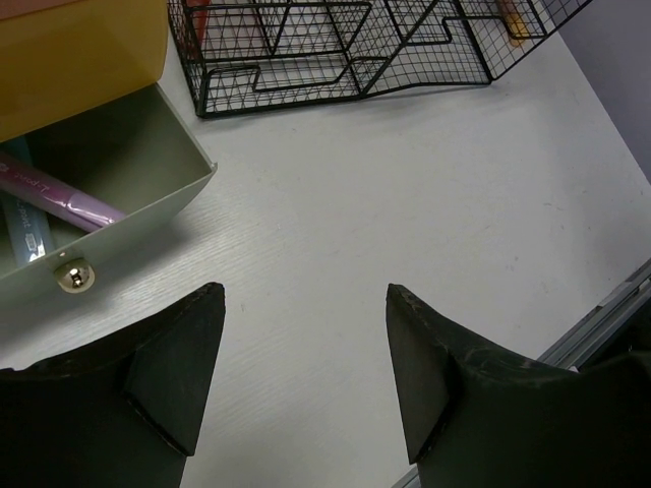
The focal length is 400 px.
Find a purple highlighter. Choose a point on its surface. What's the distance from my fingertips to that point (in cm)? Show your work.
Where the fingertips would meet: pixel (303, 292), depth: about 14.9 cm
Purple highlighter: pixel (23, 182), depth: about 26.3 cm
Ahead = object depth - fingertip depth = 26.3 - 14.9 = 11.4 cm
Right of the fingertips: about -19.0 cm
Down from the fingertips: about -6.0 cm
Straight-line distance = sqrt(ahead^2 + right^2 + down^2) = sqrt(11.4^2 + (-19.0)^2 + (-6.0)^2) = 23.0 cm
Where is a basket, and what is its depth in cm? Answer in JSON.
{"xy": [254, 55], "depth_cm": 41.3}
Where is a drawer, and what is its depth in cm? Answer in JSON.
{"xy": [127, 151], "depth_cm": 30.2}
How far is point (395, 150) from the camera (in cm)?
45.1
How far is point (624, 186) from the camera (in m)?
0.59
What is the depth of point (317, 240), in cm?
38.9
